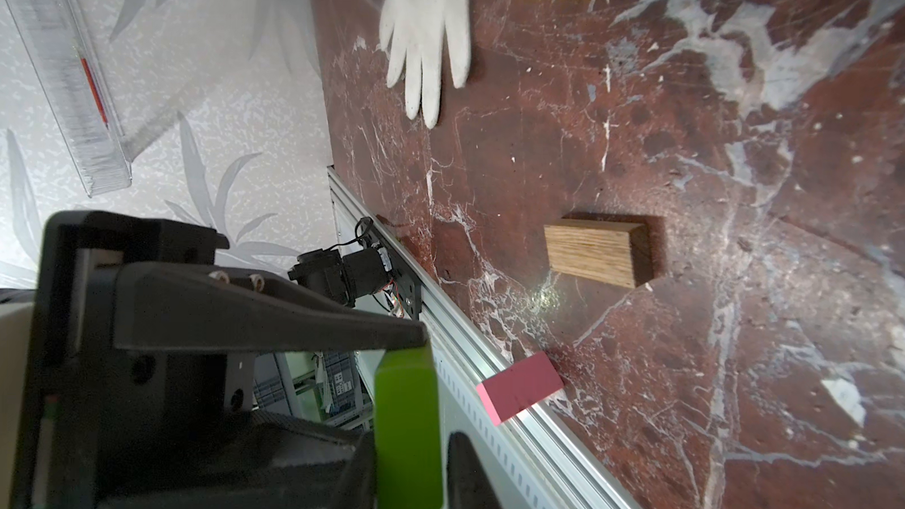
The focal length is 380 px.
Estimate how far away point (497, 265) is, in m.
0.332
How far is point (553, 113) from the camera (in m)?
0.235
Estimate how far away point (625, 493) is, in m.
0.259
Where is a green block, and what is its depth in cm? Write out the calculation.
Pixel: (407, 384)
Edges: (374, 431), (439, 428)
Apparent size = √((439 - 374)² + (431 - 428)²) = 65 px
Actual size ≈ 1.4 cm
Distance from the camera = focal length · actual size / apparent size = 380 · 1.4 / 65 = 8.2 cm
